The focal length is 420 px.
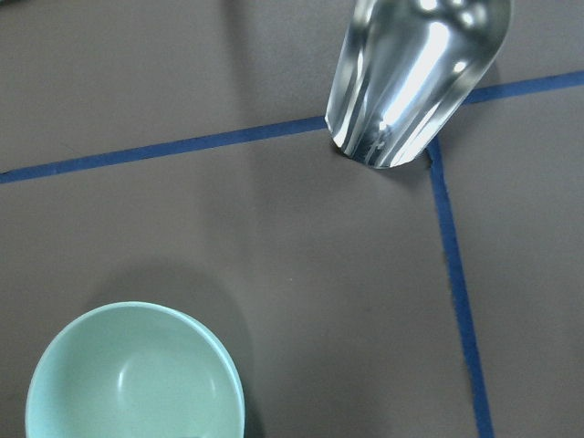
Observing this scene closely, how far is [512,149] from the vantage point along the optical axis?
29.2cm

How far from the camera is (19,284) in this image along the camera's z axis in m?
0.329

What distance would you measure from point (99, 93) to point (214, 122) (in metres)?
0.099

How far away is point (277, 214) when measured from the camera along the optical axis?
30.8 centimetres

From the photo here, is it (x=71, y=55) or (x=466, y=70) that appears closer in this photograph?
(x=466, y=70)

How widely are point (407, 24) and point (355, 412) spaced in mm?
267

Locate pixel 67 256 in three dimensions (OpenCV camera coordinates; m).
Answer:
(-0.174, 0.030, 0.326)

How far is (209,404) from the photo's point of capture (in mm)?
293

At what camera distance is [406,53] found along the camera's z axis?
28.7 cm

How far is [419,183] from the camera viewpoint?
298mm

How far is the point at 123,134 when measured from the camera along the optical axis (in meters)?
0.330

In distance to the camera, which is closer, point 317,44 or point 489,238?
point 489,238

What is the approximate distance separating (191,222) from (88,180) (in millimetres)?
91

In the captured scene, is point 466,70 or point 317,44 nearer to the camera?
point 466,70

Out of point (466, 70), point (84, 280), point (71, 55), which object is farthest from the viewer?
point (71, 55)

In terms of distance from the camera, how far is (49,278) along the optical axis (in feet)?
1.070

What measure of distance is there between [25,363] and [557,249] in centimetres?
39.5

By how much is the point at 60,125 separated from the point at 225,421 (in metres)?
0.259

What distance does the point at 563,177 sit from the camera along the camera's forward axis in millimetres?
285

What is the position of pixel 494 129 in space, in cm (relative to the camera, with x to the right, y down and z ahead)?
(14.0, -6.2, 29.5)

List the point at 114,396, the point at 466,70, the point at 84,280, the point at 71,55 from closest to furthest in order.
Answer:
the point at 466,70, the point at 114,396, the point at 84,280, the point at 71,55

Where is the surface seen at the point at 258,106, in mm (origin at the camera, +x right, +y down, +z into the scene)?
(-26, -84, 318)

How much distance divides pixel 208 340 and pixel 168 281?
0.077m
